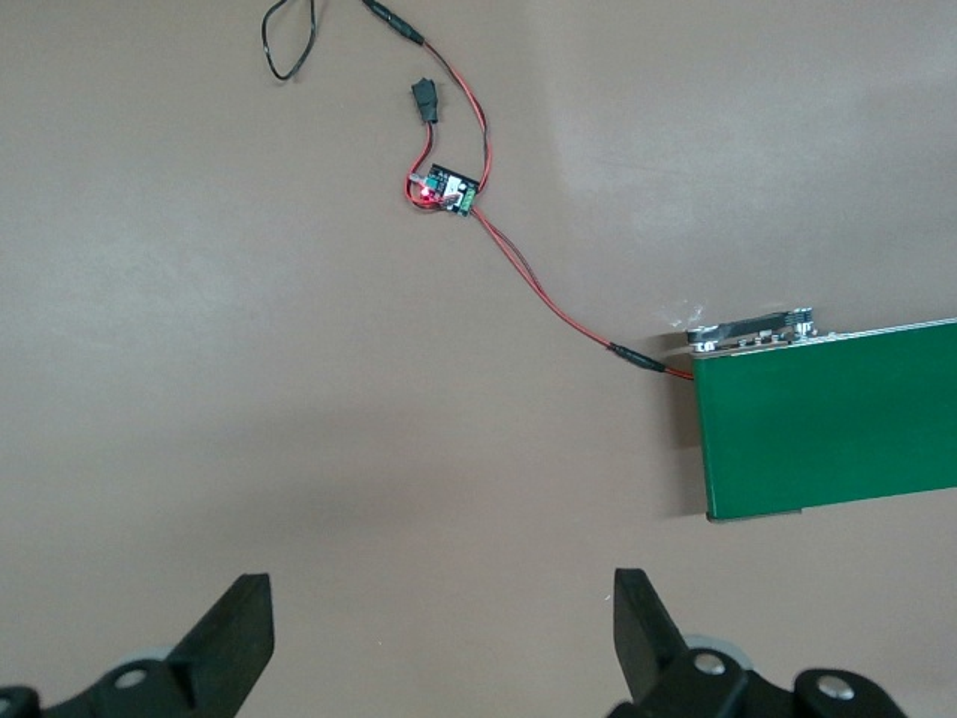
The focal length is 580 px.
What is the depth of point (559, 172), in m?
0.55
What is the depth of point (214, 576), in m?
0.62
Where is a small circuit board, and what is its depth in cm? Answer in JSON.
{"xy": [450, 187], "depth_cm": 54.6}
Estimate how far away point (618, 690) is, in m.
0.62
